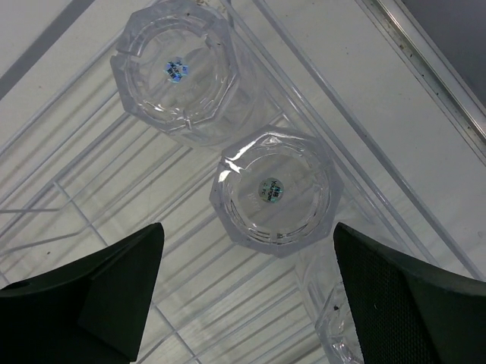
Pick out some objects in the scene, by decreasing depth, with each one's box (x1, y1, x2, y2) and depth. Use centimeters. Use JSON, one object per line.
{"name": "white wire dish rack", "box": [0, 0, 486, 364], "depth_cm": 28.1}
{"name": "clear octagonal glass", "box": [210, 126, 342, 257], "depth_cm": 15.1}
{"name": "clear octagonal glass", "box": [111, 0, 265, 148], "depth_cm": 15.0}

